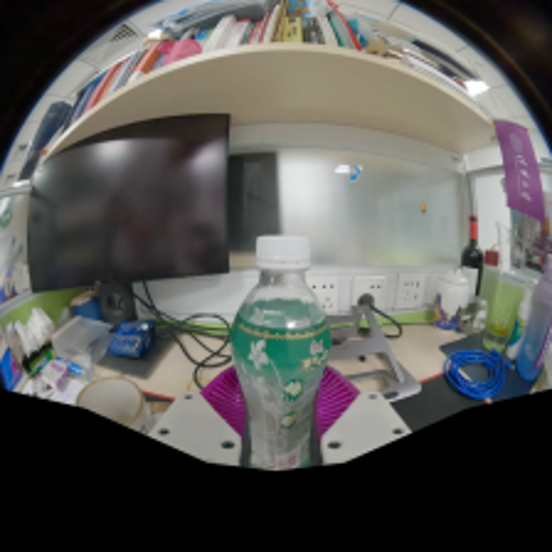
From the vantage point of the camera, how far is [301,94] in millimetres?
268

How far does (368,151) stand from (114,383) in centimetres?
60.2

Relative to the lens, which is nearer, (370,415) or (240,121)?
(370,415)

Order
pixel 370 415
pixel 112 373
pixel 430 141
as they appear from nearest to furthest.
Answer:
pixel 370 415, pixel 112 373, pixel 430 141

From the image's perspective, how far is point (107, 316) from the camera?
386 millimetres

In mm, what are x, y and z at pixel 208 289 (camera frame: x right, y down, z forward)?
(-149, 31, 454)

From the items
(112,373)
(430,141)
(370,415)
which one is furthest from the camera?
(430,141)

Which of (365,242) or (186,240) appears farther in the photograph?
(365,242)

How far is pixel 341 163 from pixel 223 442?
1.630ft

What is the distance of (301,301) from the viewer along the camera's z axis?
0.100m

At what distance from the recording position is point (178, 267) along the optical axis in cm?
36.5

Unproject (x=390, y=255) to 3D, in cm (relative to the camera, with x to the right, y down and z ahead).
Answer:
(27.0, -4.8, 46.1)

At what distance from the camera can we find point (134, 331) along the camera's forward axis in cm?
35.0

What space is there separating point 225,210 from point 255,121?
0.715 ft

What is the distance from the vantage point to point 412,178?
413 millimetres

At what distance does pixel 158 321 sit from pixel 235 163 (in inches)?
15.70

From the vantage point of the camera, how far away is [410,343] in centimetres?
37.5

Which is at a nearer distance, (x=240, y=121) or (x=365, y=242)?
(x=240, y=121)

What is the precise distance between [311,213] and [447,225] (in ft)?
1.284

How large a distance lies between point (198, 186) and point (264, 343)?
341 mm

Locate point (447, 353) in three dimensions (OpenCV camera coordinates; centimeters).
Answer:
(34.0, 15.6, 30.2)

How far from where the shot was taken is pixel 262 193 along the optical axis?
436mm

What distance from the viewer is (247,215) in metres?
0.447
